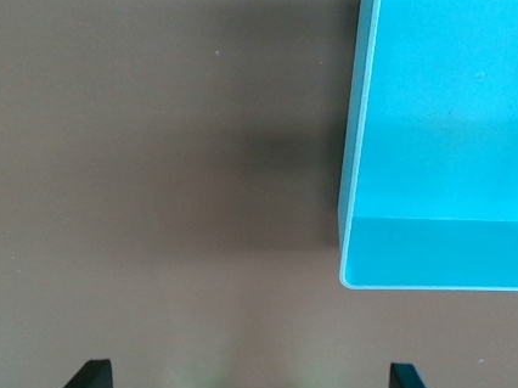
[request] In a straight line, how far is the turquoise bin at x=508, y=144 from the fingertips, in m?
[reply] 0.375 metres
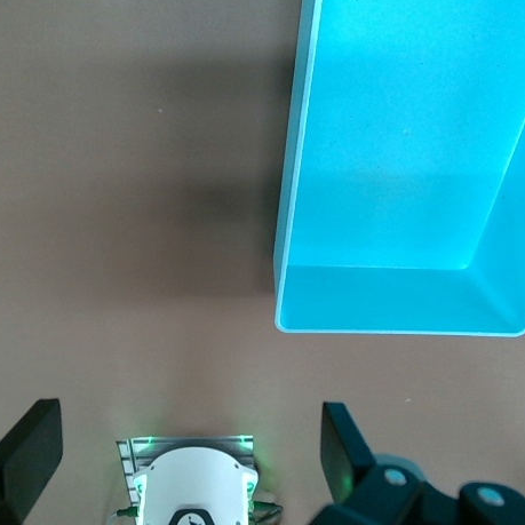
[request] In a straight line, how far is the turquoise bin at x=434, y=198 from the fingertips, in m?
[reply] 0.376 metres
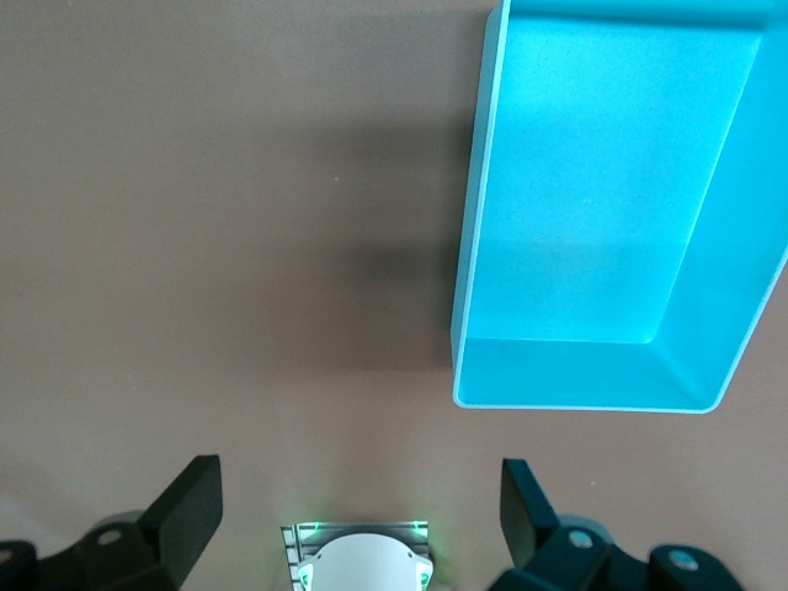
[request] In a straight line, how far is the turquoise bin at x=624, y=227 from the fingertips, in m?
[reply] 0.383 metres
